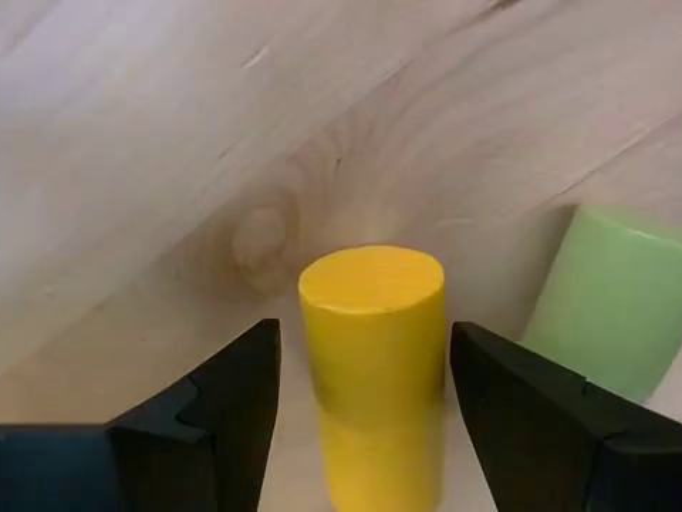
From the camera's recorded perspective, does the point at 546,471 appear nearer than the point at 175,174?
Yes

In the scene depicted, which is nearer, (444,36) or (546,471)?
(546,471)

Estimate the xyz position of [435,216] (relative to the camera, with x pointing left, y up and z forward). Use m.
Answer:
(-0.022, 0.009, 0.111)

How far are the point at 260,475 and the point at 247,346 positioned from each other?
0.024 m

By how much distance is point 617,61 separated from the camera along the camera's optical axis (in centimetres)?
10.3

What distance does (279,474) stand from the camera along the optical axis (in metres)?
0.138

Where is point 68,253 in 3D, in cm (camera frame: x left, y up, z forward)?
(6.2, 0.1, 10.0)

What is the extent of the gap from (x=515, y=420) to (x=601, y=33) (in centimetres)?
8.1

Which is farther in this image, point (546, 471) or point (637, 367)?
point (637, 367)

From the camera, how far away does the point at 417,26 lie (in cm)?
9.3

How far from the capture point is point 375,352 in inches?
3.49

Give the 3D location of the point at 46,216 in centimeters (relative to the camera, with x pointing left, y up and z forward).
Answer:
(6.5, 0.9, 9.6)

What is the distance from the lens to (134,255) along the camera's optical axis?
10.3cm

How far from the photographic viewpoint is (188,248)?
10.4cm

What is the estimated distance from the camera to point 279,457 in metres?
0.135

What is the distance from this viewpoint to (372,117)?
0.325 feet

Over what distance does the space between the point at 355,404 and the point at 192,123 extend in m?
0.067

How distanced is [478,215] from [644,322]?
40mm

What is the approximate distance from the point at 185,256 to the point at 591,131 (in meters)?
0.098

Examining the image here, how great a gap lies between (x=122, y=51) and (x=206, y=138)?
0.022 meters

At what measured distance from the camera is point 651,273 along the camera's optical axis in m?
0.094
